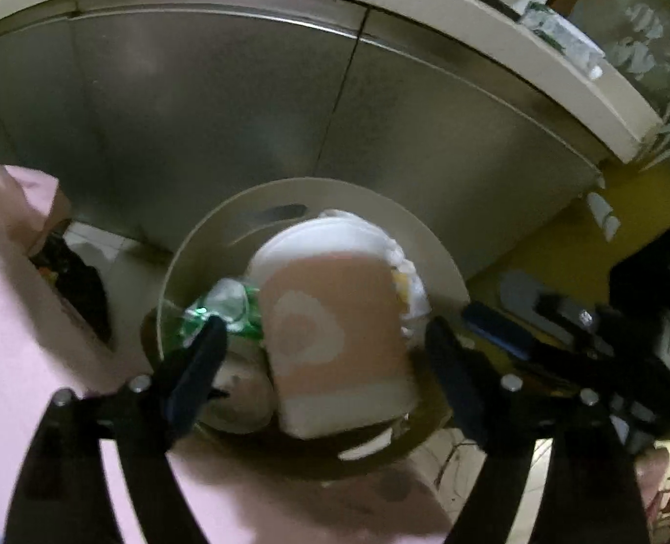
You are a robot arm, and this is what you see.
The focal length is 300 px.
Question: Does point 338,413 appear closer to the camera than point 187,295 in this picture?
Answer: Yes

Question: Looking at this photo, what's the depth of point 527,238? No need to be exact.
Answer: 45 cm

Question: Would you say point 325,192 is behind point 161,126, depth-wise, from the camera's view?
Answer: No

